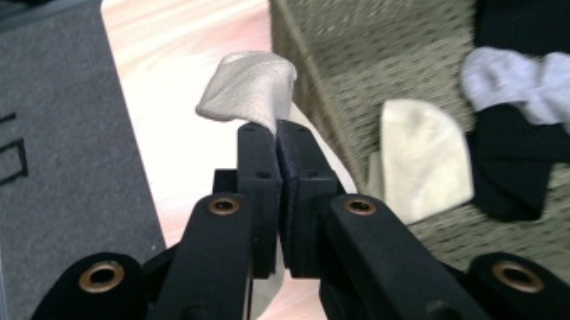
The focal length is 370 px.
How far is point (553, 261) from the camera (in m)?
0.30
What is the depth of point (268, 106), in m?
0.12
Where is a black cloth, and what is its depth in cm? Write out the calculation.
Position in the image: (518, 147)
Endpoints: (506, 219), (544, 124)
Size in pixels = √((544 − 506)² + (219 − 124)²) = 102 px
True size ≈ 9.1 cm
Depth = focal length × true size / size in pixels = 370 × 9.1 / 102 = 33.0 cm
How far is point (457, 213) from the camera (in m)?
0.32
